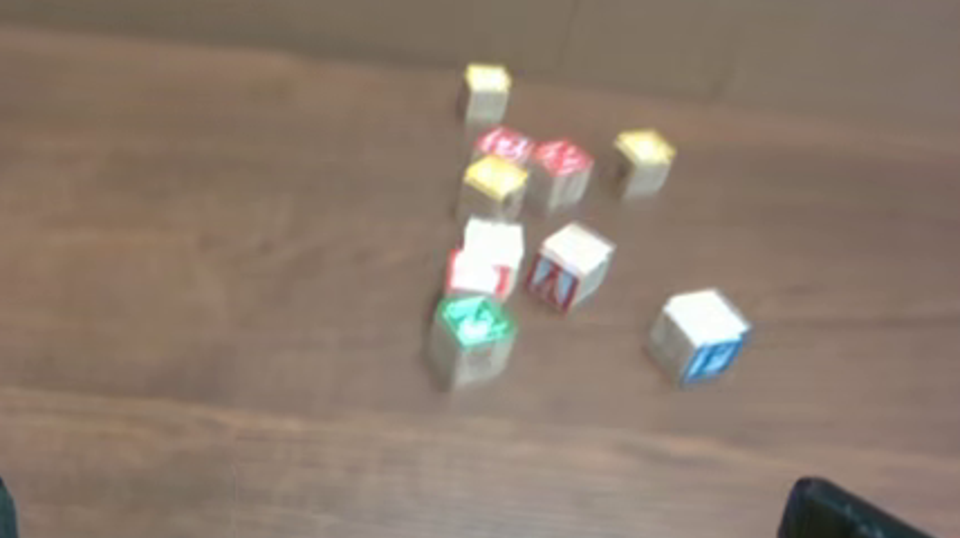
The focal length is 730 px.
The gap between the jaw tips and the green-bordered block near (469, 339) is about 24.9 centimetres.
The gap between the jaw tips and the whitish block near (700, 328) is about 31.4 centimetres.
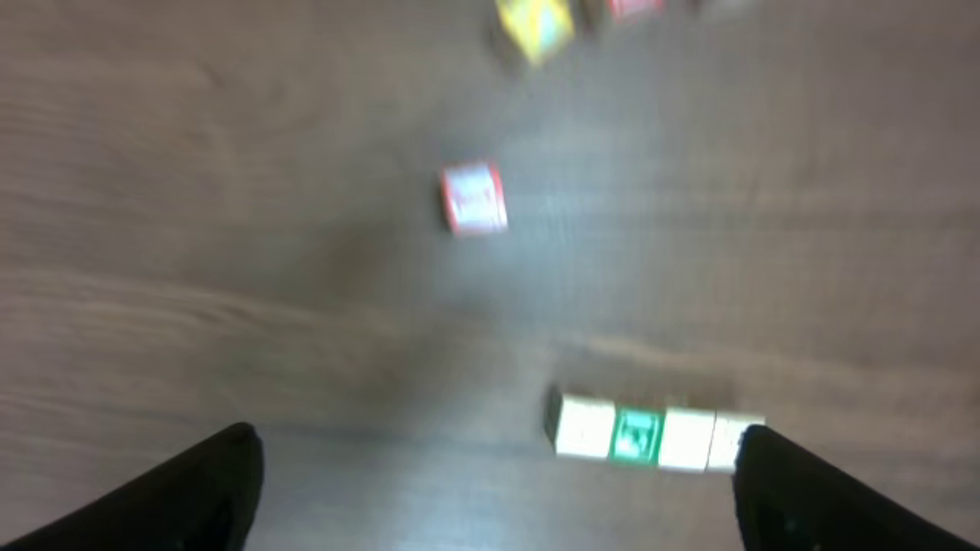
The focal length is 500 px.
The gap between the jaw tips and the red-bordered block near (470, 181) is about 18.3 centimetres.
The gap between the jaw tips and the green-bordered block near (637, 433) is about 21.0 centimetres.
